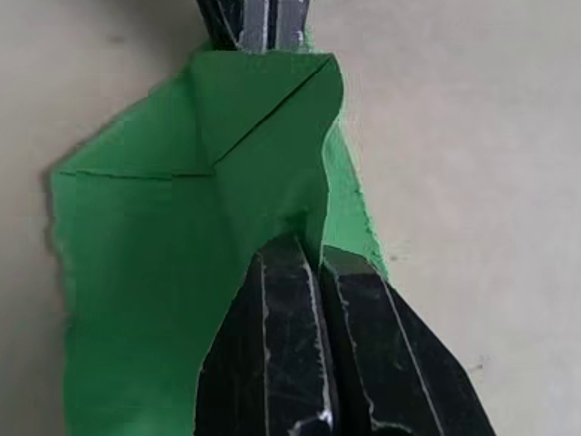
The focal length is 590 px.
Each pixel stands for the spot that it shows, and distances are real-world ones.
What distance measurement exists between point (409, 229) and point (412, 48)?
0.065 m

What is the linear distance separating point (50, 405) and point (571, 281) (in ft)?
0.423

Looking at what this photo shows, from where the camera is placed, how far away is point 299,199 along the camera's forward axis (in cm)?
10.3

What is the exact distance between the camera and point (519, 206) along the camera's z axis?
0.164m

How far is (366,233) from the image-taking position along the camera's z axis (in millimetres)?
143

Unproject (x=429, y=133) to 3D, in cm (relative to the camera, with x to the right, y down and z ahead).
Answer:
(3.9, -2.4, 16.7)

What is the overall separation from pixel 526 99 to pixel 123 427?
0.149m

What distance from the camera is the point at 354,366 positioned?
0.211 ft

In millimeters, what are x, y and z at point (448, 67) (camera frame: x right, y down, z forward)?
(49, -47, 182)

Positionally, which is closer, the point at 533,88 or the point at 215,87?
the point at 215,87

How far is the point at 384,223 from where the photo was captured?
14.7cm

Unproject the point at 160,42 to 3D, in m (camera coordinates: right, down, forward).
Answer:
(-0.034, -0.046, 0.150)

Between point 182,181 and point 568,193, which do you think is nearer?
point 182,181

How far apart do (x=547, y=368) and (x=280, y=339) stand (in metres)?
0.101

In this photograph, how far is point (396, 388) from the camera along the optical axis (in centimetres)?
6.3

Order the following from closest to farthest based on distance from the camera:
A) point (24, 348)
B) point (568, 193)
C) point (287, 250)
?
point (287, 250)
point (24, 348)
point (568, 193)

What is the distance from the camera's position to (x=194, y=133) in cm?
14.2

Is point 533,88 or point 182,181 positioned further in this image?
point 533,88

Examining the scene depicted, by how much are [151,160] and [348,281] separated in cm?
7.4

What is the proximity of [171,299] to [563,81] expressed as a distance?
5.71 inches

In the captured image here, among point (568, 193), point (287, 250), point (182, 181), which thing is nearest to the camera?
point (287, 250)

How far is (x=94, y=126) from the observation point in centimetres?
13.5

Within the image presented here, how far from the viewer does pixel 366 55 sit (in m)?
0.174
